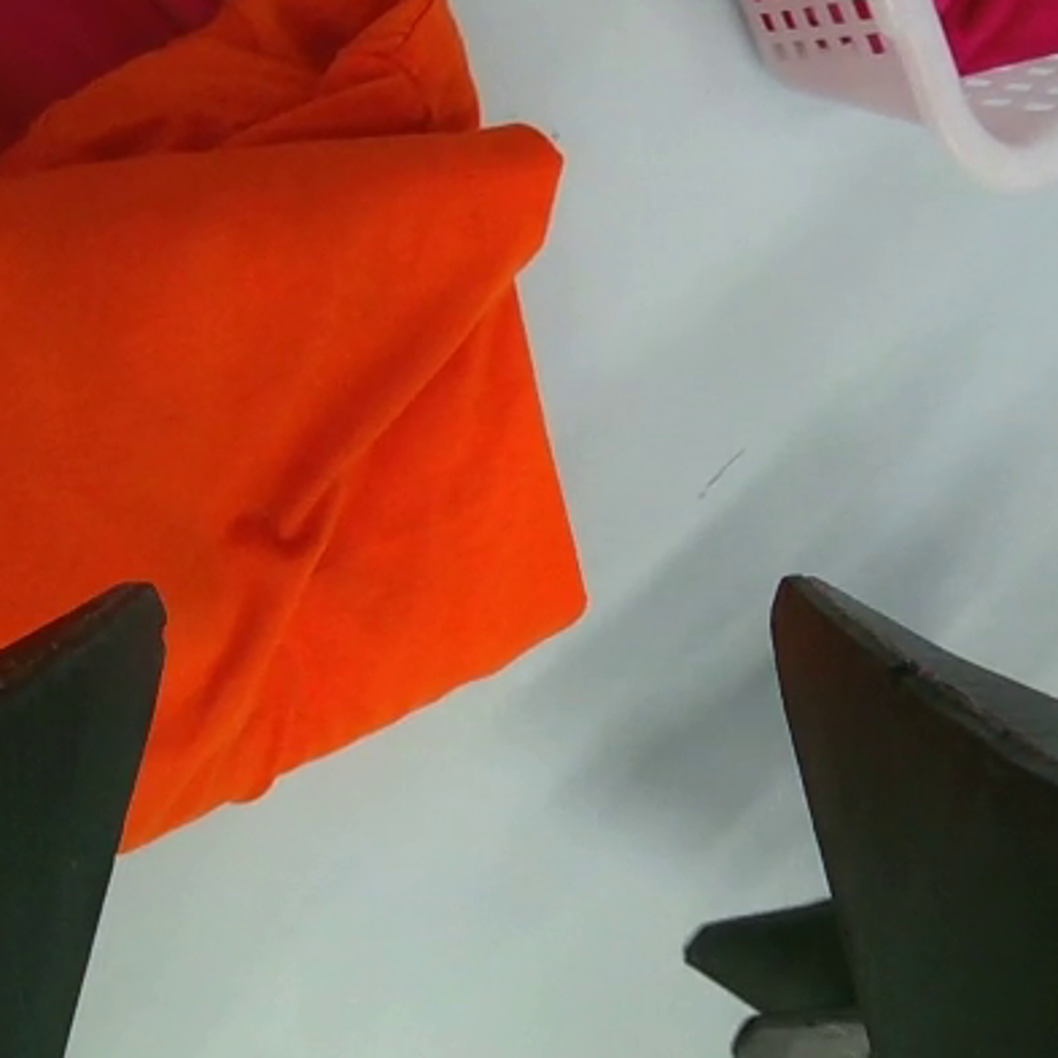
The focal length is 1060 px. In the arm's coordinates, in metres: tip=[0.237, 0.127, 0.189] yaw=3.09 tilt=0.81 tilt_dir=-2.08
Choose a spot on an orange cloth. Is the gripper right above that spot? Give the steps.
Orange cloth: pixel (203, 356)
Going straight down, the gripper lands at: (282, 485)
Error right in the picture ≈ -0.017 m
Error up in the picture ≈ 0.030 m
Picture right, in the arm's axes = (cos(yaw), sin(yaw)) = (cos(3.09), sin(3.09)) = (-0.999, 0.052)
Picture up, in the arm's axes = (-sin(yaw), cos(yaw)) = (-0.052, -0.999)
Move = error right × picture right + error up × picture up = -0.017 × (-0.999, 0.052) + 0.030 × (-0.052, -0.999) = (0.015, -0.031) m
Target = tip + move = (0.237, 0.127) + (0.015, -0.031) = (0.252, 0.096) m
Length of the move = √(0.015² + (-0.031)²) = 0.034 m
Lined up (within 0.02 m)? 0.034 ≥ 0.02, so no
